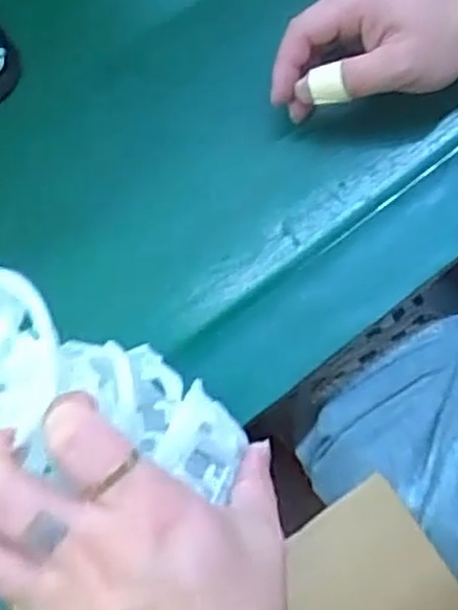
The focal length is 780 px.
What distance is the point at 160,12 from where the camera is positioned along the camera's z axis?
52.1 cm

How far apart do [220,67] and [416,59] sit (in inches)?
5.90

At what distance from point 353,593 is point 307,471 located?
127 millimetres

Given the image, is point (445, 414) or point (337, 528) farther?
point (445, 414)

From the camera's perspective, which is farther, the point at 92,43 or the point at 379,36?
the point at 92,43

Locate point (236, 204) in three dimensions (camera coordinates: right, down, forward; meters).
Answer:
(0.005, -0.065, 0.494)

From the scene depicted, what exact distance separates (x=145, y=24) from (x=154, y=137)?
82mm

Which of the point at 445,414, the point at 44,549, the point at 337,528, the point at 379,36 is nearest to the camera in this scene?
the point at 44,549

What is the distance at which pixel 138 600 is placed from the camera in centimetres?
29.4

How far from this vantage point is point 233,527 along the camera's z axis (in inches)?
12.70

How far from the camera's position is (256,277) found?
19.08 inches

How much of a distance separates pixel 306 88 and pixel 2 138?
0.691 ft

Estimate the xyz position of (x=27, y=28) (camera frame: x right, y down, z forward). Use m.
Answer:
(-0.139, -0.189, 0.520)

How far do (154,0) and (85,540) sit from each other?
368mm

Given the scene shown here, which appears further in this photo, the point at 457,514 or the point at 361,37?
the point at 457,514

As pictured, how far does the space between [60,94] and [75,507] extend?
31.2 centimetres

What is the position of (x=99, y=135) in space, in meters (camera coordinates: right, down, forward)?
(-0.087, -0.114, 0.518)

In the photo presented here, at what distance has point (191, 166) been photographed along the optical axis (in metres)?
0.507

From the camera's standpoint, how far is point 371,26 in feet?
1.400

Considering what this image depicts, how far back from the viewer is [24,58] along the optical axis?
521 millimetres

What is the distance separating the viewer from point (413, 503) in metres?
0.516

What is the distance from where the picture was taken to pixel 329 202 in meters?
0.486

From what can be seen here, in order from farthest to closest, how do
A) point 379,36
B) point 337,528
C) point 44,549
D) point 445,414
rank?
point 445,414, point 337,528, point 379,36, point 44,549
